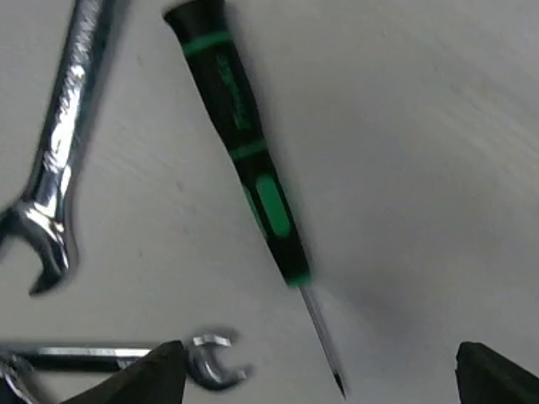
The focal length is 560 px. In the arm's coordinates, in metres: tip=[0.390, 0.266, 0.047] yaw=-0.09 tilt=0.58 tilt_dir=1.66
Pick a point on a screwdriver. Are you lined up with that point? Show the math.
Screwdriver: pixel (199, 26)
Going straight down, the gripper lands at: (337, 291)
Offset right in the picture ≈ -0.040 m
Offset up in the picture ≈ 0.088 m
Picture right, in the arm's axes = (cos(yaw), sin(yaw)) = (cos(-0.09), sin(-0.09)) = (0.996, -0.090)
Picture up, in the arm's axes = (-sin(yaw), cos(yaw)) = (0.090, 0.996)
Move = offset right * picture right + offset up * picture up = -0.040 * (0.996, -0.090) + 0.088 * (0.090, 0.996) = (-0.032, 0.091) m
Goal = tip + move = (0.390, 0.266) + (-0.032, 0.091) = (0.358, 0.357) m
Distance to move = sqrt((-0.032)^2 + 0.091^2) = 0.096 m
Lined up (within 0.02 m)? 0.096 >= 0.02, so no
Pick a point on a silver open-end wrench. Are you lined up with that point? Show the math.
Silver open-end wrench: pixel (10, 399)
Going straight down, the gripper lands at: (337, 291)
Offset right in the picture ≈ -0.135 m
Offset up in the picture ≈ -0.050 m
Picture right, in the arm's axes = (cos(yaw), sin(yaw)) = (cos(-0.09), sin(-0.09)) = (0.996, -0.090)
Picture up, in the arm's axes = (-sin(yaw), cos(yaw)) = (0.090, 0.996)
Move = offset right * picture right + offset up * picture up = -0.135 * (0.996, -0.090) + (-0.050) * (0.090, 0.996) = (-0.139, -0.038) m
Goal = tip + move = (0.390, 0.266) + (-0.139, -0.038) = (0.251, 0.228) m
Distance to move = sqrt((-0.139)^2 + (-0.038)^2) = 0.144 m
Lined up (within 0.02 m)? 0.144 >= 0.02, so no
